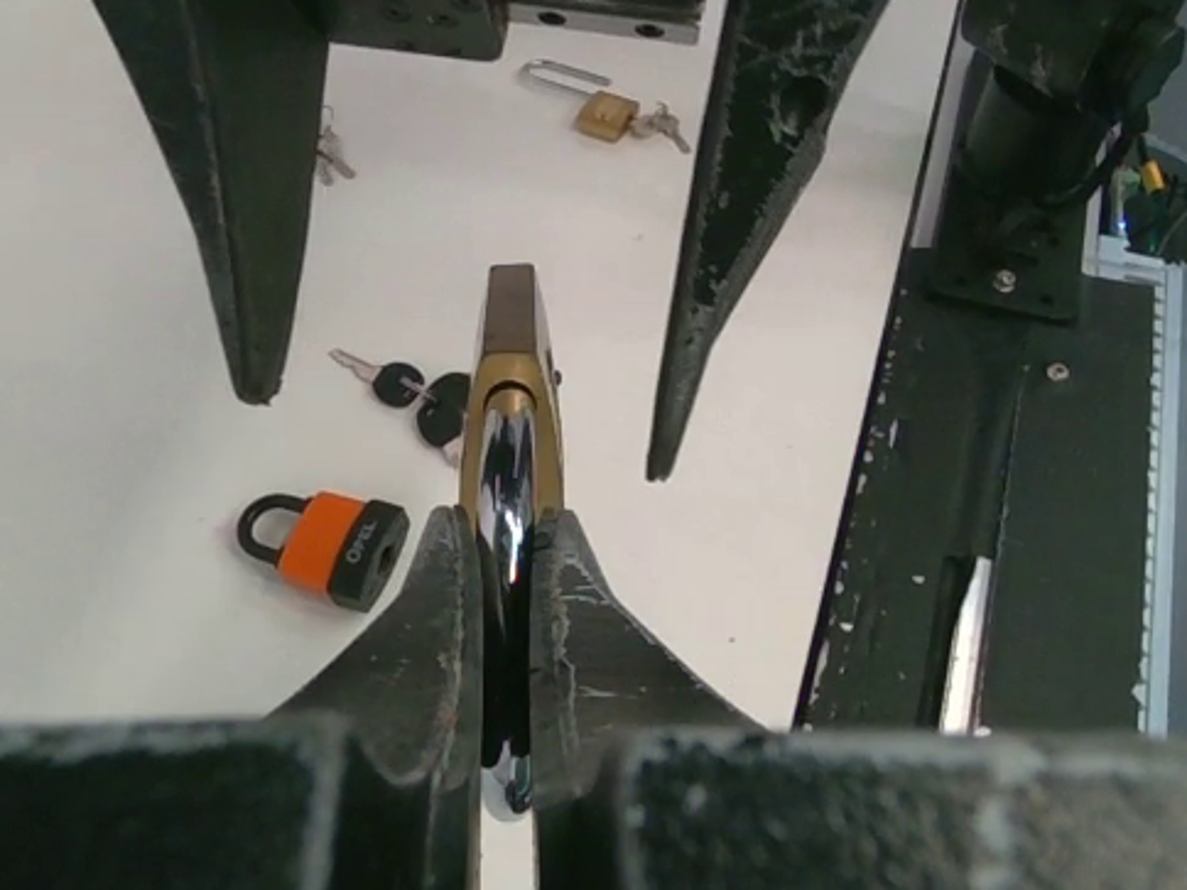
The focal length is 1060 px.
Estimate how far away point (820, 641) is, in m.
0.42
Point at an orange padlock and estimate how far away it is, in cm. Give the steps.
Location: (334, 557)
Edge pixels: (297, 587), (339, 492)
Span in the image = √((339 − 297)² + (587 − 492)²) = 104 px
Physical span ≈ 4.3 cm
Distance = focal length × physical span / span in the image = 1060 × 4.3 / 104 = 43.8 cm
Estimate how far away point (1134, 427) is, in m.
0.47
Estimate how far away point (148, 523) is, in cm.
47.5
